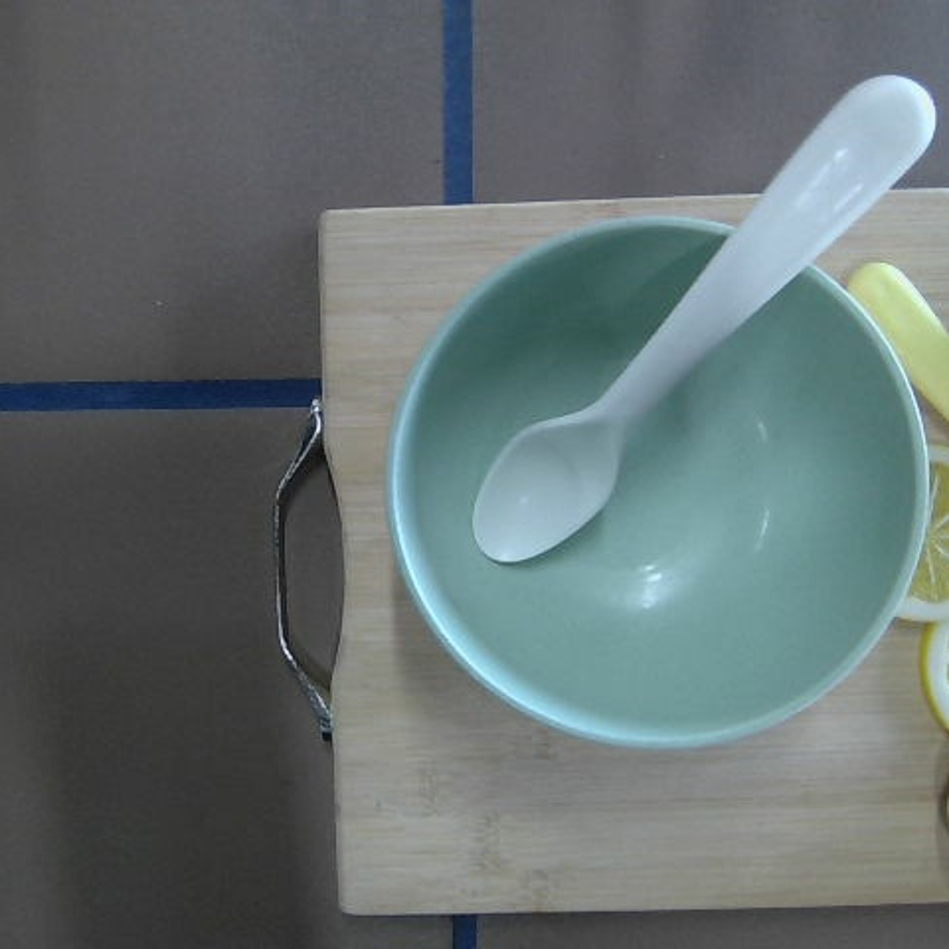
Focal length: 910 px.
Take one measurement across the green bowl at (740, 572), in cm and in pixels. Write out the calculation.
Actual span ≈ 13.5 cm
Edge pixels: (414, 371), (900, 598)
Apparent span = √((900 − 414)² + (598 − 371)²) = 536 px
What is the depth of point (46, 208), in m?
0.322
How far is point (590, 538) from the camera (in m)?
0.285
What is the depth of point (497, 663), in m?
0.245
